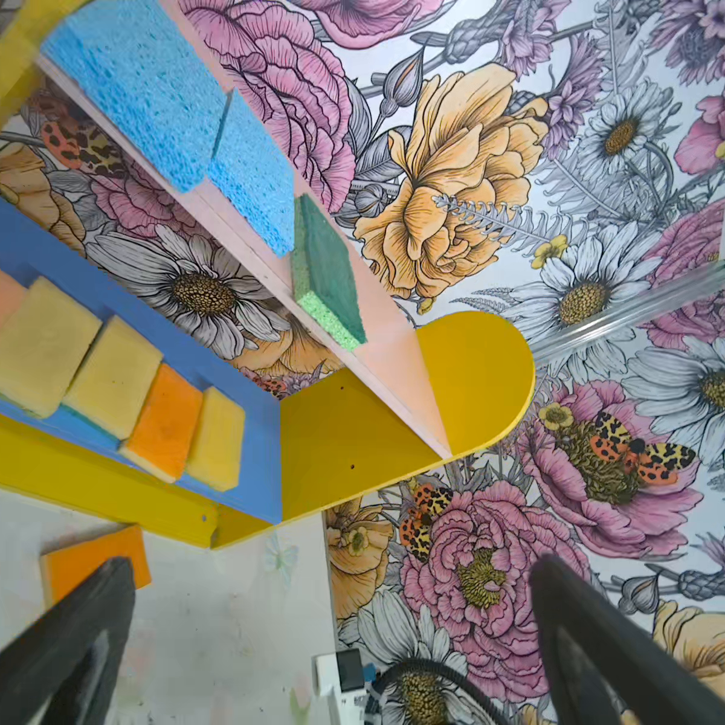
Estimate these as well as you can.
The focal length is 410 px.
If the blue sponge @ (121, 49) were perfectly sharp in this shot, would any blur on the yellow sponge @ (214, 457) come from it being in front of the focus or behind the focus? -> behind the focus
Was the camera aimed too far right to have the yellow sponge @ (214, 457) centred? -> yes
